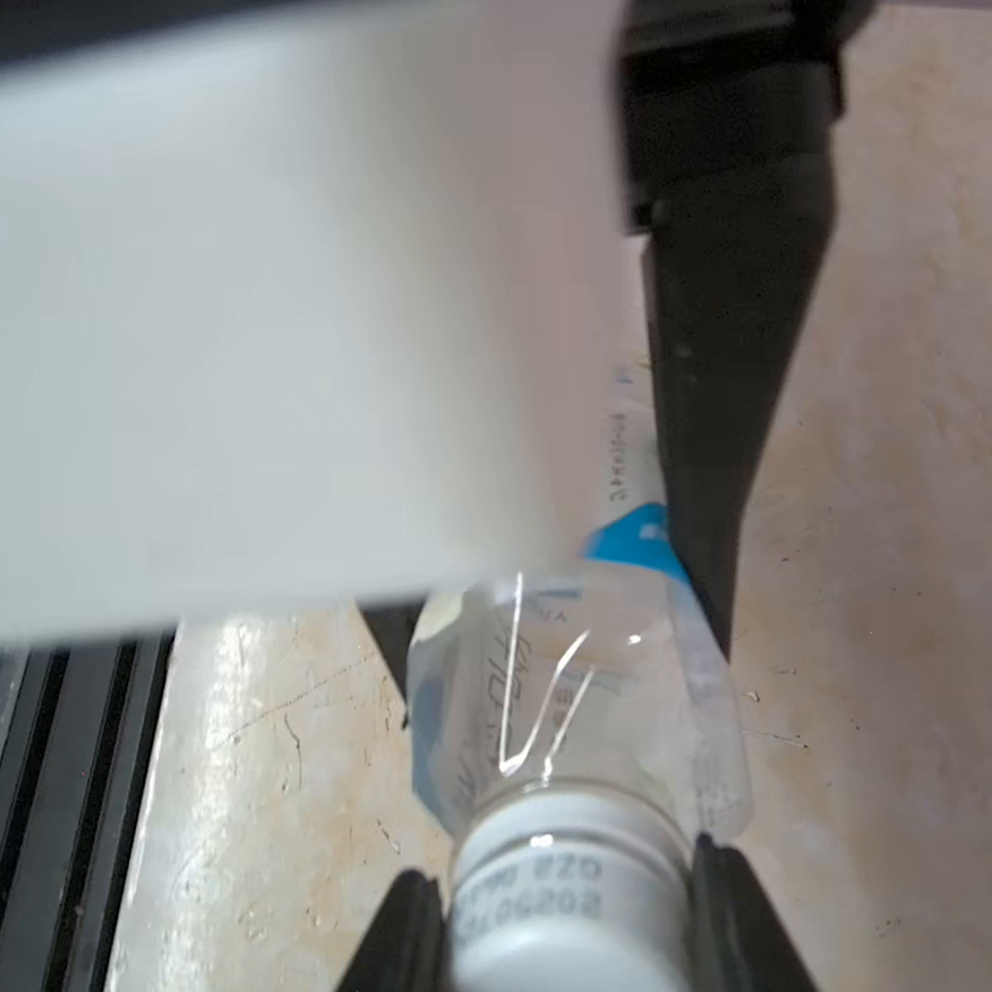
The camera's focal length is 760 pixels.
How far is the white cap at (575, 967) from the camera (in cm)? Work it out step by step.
Actual size: about 2.5 cm
Edge pixels: (447, 967), (687, 967)
Size in pixels = 687 - 447 = 240 px
Depth = focal length * actual size / size in pixels = 760 * 2.5 / 240 = 7.9 cm
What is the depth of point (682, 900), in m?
0.087
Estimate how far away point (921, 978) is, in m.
0.316
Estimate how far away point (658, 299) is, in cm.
9.4
